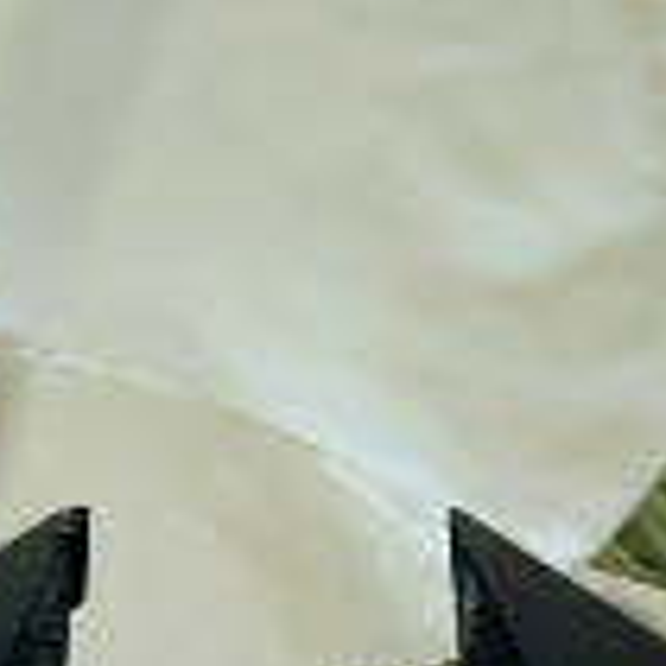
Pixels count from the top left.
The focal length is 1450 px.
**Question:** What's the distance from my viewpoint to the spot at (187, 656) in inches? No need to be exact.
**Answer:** approx. 17 in

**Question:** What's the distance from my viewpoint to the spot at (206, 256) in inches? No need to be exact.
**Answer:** approx. 17 in

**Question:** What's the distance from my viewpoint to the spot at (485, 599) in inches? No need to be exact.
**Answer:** approx. 6 in

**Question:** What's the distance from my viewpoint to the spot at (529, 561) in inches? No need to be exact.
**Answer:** approx. 6 in

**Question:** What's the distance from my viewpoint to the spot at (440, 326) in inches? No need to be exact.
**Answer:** approx. 16 in

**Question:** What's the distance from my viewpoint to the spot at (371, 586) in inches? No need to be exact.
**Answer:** approx. 16 in

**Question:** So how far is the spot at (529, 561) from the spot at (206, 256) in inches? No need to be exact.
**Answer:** approx. 11 in

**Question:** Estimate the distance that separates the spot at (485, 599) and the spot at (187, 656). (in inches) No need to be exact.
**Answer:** approx. 12 in

